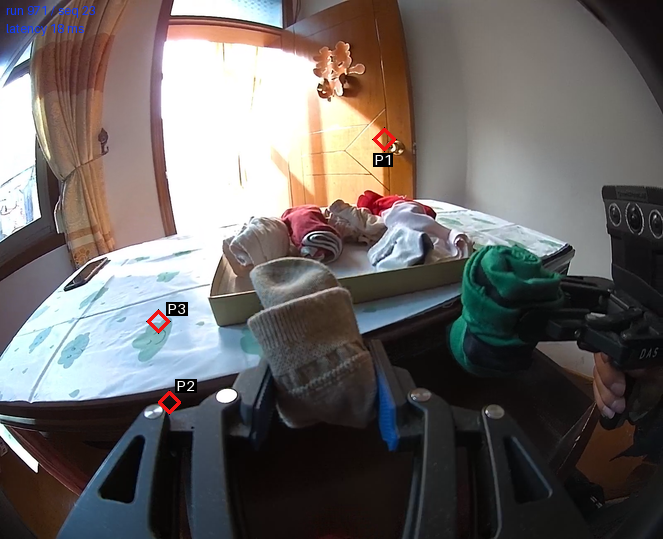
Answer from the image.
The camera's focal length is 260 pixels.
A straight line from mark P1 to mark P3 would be 138.9 cm long.
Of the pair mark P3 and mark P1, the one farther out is mark P1.
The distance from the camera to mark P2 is 14.2 cm.
